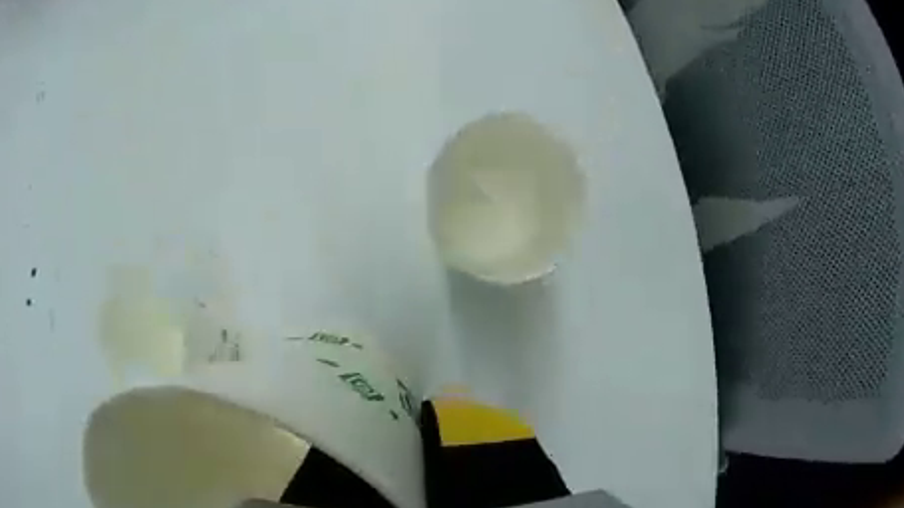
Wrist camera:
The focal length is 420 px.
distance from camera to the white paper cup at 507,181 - 18.4 centimetres
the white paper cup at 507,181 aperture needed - 6.8 centimetres
